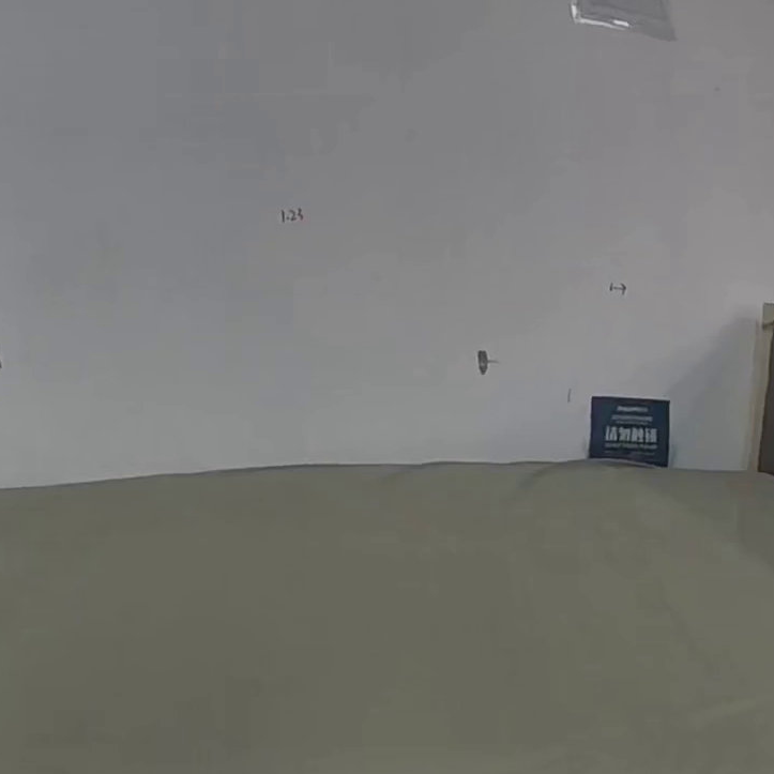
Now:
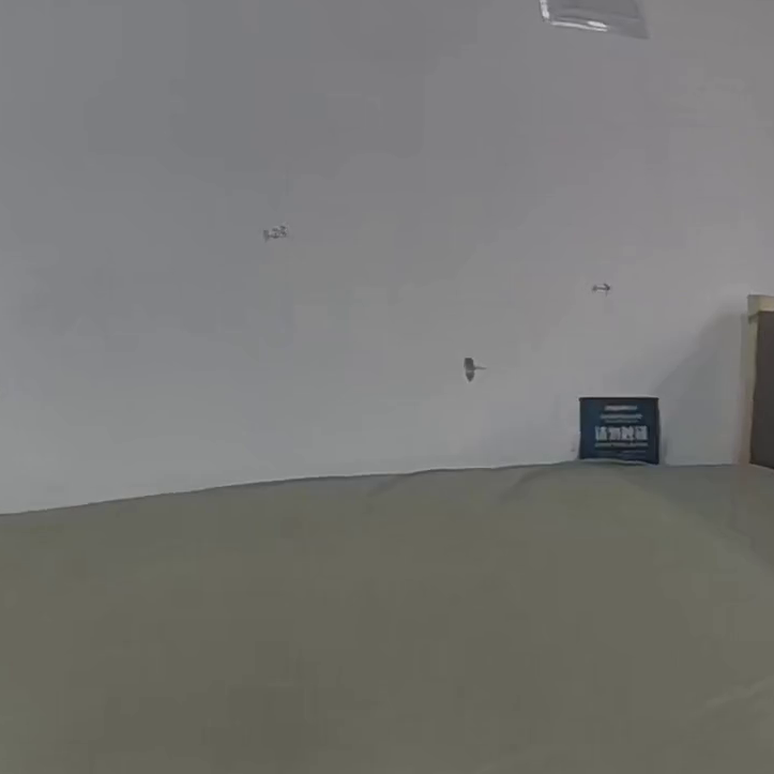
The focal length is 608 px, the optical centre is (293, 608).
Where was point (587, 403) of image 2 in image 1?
[598, 402]
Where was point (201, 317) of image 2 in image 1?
[214, 297]
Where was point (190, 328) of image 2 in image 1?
[202, 307]
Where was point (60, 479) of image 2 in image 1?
[63, 455]
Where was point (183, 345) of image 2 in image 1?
[194, 324]
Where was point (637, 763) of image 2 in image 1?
[654, 766]
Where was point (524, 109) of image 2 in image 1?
[549, 105]
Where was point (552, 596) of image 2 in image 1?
[566, 594]
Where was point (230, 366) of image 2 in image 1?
[241, 348]
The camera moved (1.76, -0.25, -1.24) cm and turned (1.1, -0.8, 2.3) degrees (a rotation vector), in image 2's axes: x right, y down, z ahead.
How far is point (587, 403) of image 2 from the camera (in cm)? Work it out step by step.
Same point in image 1: (598, 402)
Lens distortion: too large to triangulate
Depth ~ 105.4 cm
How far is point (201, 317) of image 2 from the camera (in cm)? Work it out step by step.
Same point in image 1: (214, 297)
Lens distortion: too large to triangulate
Depth ~ 104.6 cm
